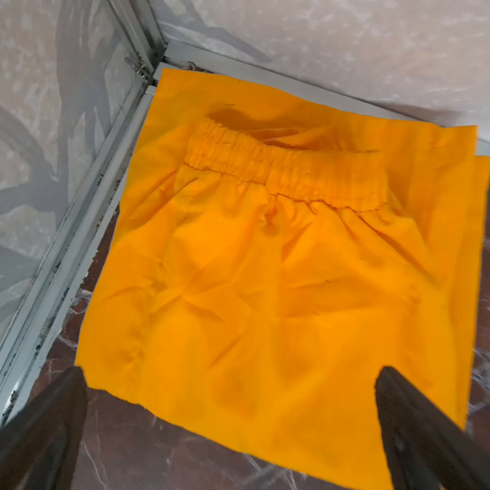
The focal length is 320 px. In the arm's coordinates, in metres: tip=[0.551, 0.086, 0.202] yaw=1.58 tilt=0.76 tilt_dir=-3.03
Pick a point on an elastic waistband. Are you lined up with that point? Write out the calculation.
Elastic waistband: pixel (337, 178)
Spot straight below the gripper: (248, 342)
Offset right in the picture ≈ 0.069 m
Offset up in the picture ≈ 0.107 m
Picture right, in the arm's axes = (cos(yaw), sin(yaw)) = (cos(1.58), sin(1.58)) = (-0.009, 1.000)
Picture up, in the arm's axes = (-sin(yaw), cos(yaw)) = (-1.000, -0.009)
Move = offset right × picture right + offset up × picture up = 0.069 × (-0.009, 1.000) + 0.107 × (-1.000, -0.009) = (-0.108, 0.068) m
New position = tip + move = (0.551, 0.086) + (-0.108, 0.068) = (0.443, 0.154) m
Length of the move = √((-0.108)² + 0.068²) = 0.128 m
Lined up (within 0.02 m)? 0.128 ≥ 0.02, so no
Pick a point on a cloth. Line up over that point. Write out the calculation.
Cloth: pixel (294, 264)
Spot straight below the gripper: (248, 342)
Offset right in the picture ≈ 0.035 m
Offset up in the picture ≈ 0.051 m
Picture right, in the arm's axes = (cos(yaw), sin(yaw)) = (cos(1.58), sin(1.58)) = (-0.009, 1.000)
Picture up, in the arm's axes = (-sin(yaw), cos(yaw)) = (-1.000, -0.009)
Move = offset right × picture right + offset up × picture up = 0.035 × (-0.009, 1.000) + 0.051 × (-1.000, -0.009) = (-0.051, 0.035) m
New position = tip + move = (0.551, 0.086) + (-0.051, 0.035) = (0.500, 0.121) m
Length of the move = √((-0.051)² + 0.035²) = 0.062 m
Lined up already (within 0.02 m)? 0.062 ≥ 0.02, so no
